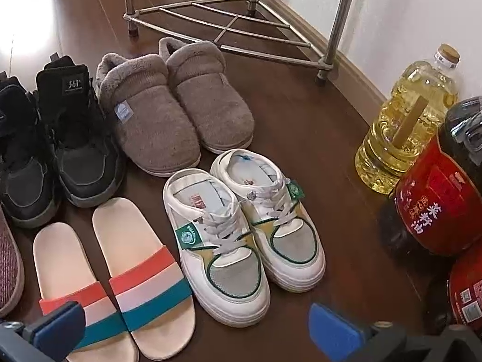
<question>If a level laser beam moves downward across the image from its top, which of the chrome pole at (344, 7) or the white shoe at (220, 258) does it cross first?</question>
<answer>the chrome pole</answer>
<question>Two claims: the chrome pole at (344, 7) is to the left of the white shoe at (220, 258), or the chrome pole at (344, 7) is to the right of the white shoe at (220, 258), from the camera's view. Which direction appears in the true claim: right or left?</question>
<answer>right</answer>
